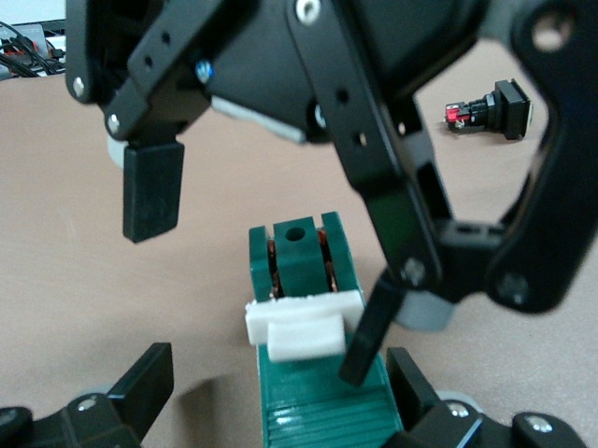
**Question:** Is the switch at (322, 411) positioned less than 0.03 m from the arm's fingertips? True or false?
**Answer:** False.

